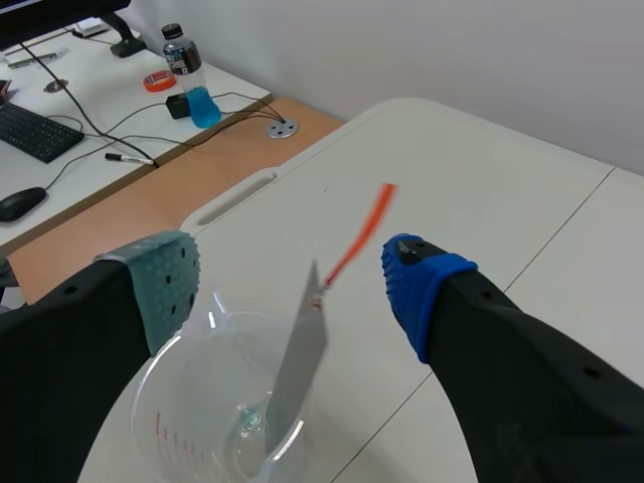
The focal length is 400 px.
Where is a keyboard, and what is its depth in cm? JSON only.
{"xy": [38, 136], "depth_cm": 96.8}
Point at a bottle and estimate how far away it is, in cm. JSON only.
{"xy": [182, 55], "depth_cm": 80.4}
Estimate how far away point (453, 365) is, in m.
0.102
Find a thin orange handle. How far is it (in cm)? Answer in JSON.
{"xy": [387, 190], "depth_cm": 40.5}
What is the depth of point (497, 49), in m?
0.529
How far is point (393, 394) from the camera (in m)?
0.273
